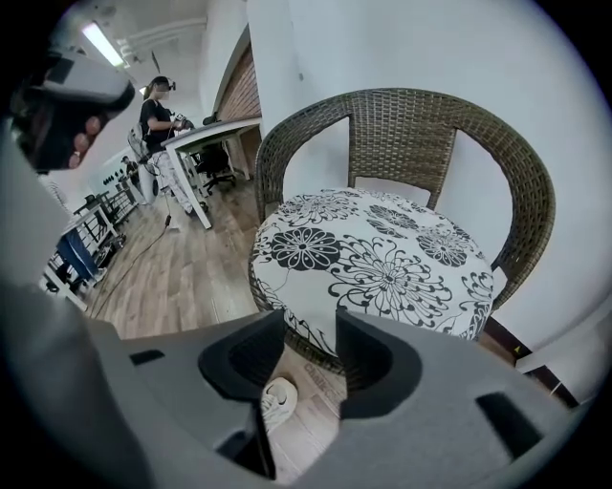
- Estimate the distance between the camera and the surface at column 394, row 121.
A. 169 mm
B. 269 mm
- B.
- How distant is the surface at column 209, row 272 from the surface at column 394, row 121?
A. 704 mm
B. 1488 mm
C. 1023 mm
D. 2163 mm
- C.
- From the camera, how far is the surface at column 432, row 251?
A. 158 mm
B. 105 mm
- A.
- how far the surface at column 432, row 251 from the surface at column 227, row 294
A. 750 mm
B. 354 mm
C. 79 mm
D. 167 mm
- A.
